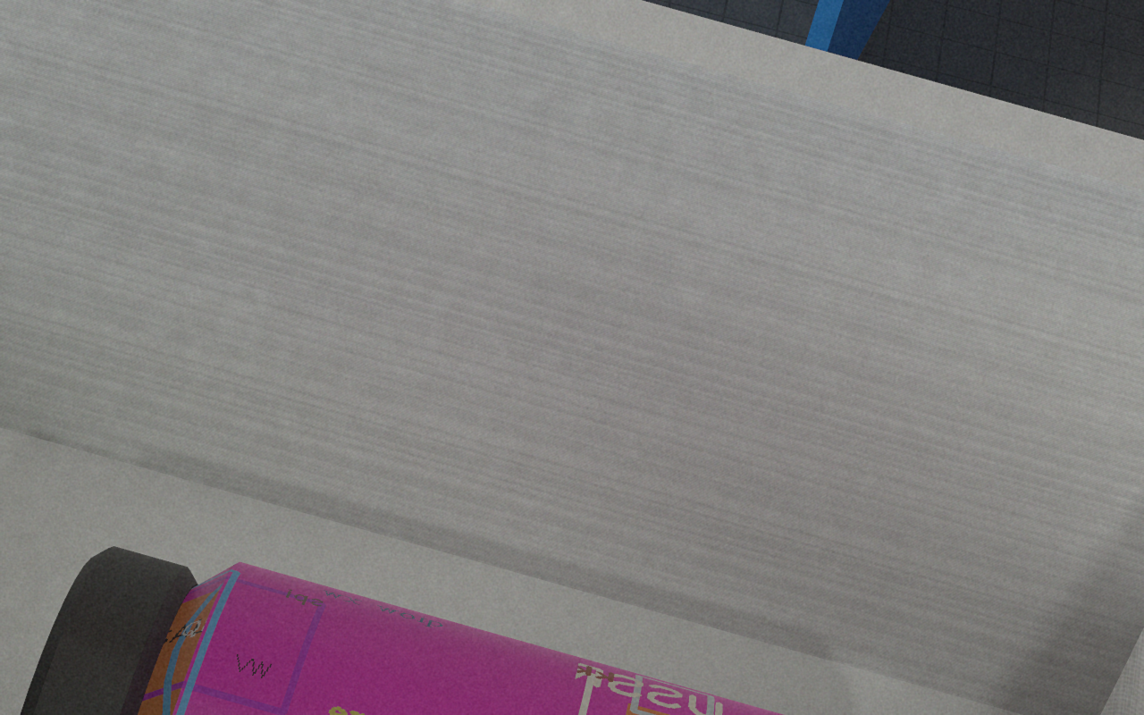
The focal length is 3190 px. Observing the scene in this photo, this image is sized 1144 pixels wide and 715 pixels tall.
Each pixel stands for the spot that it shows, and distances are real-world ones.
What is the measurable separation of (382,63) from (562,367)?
0.063 meters

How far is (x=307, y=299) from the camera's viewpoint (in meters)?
0.506

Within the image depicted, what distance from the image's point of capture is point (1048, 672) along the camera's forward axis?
53.1cm

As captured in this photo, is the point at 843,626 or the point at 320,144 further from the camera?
the point at 843,626

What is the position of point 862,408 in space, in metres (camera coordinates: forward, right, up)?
(0.498, 0.045, -0.008)

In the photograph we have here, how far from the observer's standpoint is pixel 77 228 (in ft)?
1.658

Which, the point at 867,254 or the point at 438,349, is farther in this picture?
the point at 438,349

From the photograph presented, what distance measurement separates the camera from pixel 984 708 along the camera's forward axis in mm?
539

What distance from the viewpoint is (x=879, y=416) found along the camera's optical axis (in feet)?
1.635

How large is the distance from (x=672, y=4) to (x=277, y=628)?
1729 millimetres

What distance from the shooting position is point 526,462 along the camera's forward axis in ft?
1.711

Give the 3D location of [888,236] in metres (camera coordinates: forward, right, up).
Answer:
(0.473, 0.047, 0.018)

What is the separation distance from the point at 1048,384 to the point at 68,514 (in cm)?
16.4

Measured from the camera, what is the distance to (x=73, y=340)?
1.717 ft

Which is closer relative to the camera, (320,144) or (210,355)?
(320,144)

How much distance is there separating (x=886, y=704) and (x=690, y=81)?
0.129 m

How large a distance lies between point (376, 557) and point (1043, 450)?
0.115m

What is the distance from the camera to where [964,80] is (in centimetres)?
214.2

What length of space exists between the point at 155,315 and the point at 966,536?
13.5 cm

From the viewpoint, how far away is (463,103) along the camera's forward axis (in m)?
0.472

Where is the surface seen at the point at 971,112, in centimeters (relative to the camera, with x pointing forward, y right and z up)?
(46.2, 5.8, 3.6)
